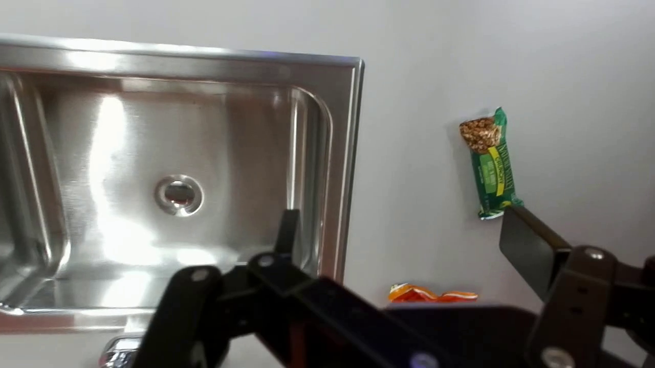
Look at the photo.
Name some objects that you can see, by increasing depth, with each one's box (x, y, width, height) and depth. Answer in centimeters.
- green granola bar: [460, 107, 63, 113], 43.0 cm
- orange snack packet: [388, 283, 90, 20], 50.2 cm
- stainless steel sink: [0, 36, 363, 297], 53.1 cm

